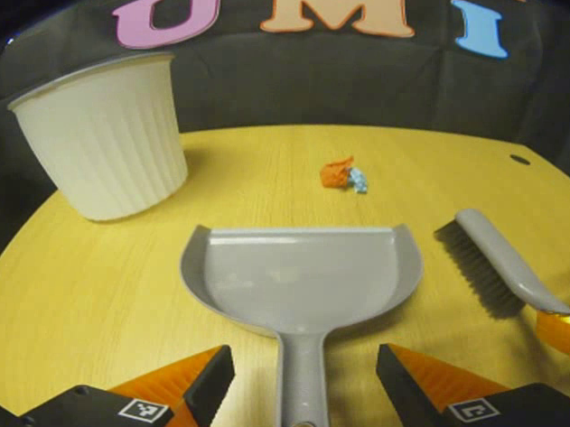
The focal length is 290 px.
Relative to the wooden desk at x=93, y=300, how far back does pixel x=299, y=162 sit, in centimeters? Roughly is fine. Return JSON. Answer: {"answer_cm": 24}
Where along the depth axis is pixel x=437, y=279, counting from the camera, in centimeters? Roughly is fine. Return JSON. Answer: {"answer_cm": 25}
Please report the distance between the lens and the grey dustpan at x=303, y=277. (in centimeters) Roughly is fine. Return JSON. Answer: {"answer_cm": 25}
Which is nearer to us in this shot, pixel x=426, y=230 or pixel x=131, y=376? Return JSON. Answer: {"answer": "pixel x=131, y=376"}
